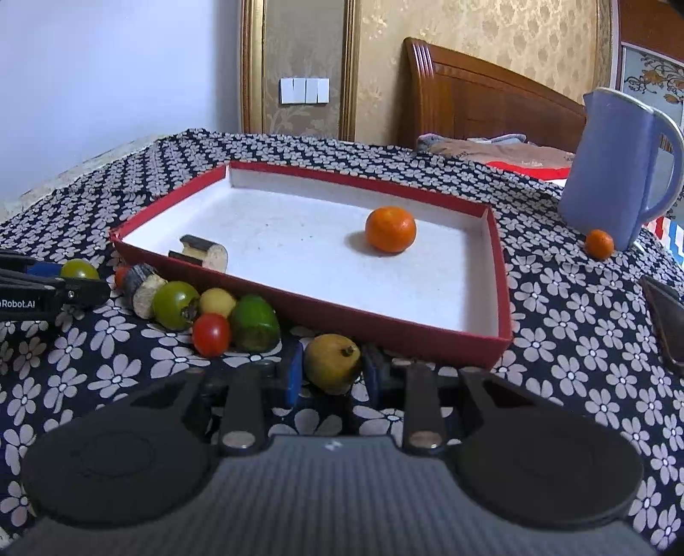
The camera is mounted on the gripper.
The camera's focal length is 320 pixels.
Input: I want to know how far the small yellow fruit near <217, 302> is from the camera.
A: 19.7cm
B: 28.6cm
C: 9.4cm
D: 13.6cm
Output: A
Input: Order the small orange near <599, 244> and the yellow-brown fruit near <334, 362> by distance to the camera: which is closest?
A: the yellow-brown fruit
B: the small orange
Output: A
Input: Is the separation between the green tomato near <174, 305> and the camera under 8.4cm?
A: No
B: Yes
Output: A
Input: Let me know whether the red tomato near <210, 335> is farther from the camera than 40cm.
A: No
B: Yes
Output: A
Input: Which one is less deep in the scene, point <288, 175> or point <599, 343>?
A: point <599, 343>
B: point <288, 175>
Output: A
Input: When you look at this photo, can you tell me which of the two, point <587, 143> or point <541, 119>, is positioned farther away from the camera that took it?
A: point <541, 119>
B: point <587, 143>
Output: A
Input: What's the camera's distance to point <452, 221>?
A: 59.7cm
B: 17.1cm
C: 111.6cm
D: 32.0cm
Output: D
